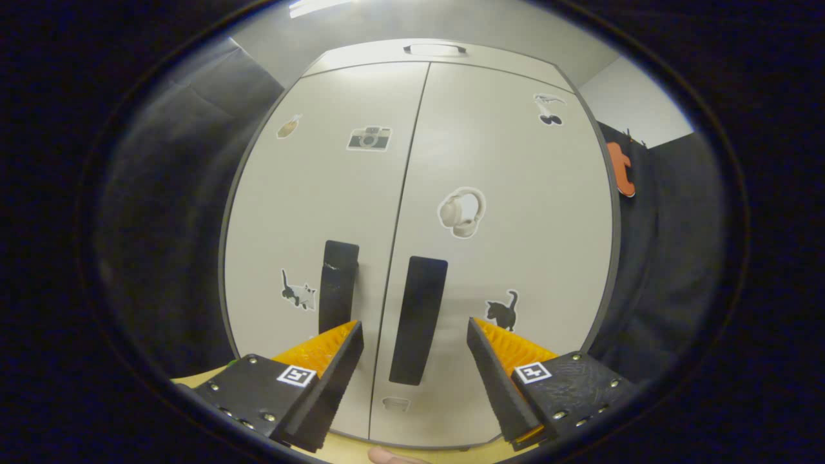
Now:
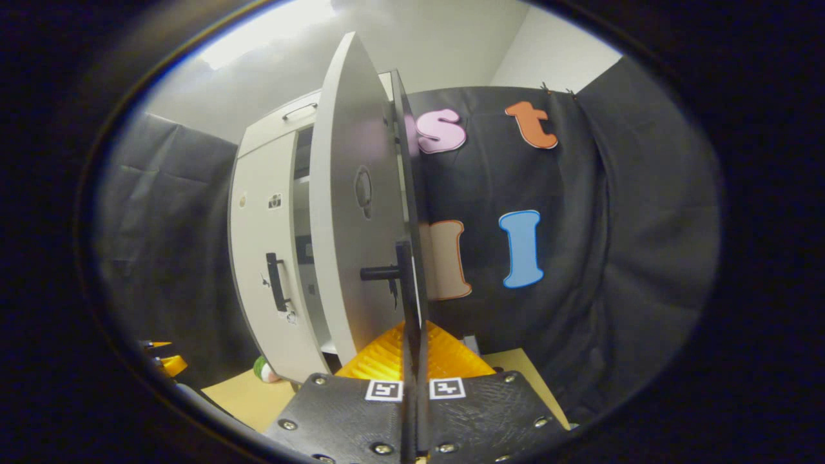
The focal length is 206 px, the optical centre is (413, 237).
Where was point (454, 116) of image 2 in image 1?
hidden
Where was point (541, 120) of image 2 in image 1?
[626, 166]
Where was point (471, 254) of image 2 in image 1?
hidden
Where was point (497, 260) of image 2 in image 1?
hidden
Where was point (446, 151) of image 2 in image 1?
hidden
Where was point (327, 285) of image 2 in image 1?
moved
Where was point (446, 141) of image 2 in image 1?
hidden
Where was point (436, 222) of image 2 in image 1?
hidden
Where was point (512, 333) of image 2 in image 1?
hidden
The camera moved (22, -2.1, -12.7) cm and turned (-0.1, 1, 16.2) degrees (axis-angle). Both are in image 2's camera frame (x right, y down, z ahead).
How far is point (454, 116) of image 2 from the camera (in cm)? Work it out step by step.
Match in image 1: hidden, so can't triangulate
Depth: about 66.6 cm
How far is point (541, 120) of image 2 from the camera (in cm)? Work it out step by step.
Match in image 1: (626, 166)
Lens distortion: too large to triangulate
Depth: about 59.1 cm
